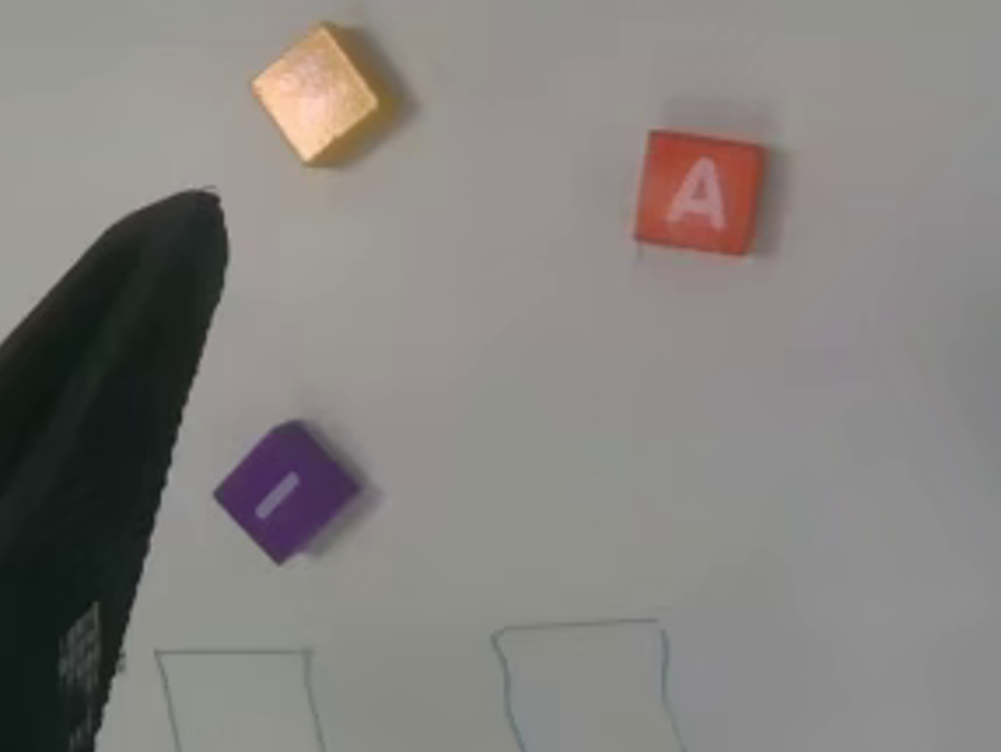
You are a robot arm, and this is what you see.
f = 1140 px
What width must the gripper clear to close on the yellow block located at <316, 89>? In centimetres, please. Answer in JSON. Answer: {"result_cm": 3.1}
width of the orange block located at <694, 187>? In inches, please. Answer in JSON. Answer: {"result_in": 1.2}
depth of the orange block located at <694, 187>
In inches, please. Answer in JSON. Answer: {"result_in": 11.8}
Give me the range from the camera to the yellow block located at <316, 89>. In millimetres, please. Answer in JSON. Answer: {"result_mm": 318}
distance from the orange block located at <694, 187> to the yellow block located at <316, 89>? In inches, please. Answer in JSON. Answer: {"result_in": 4.3}
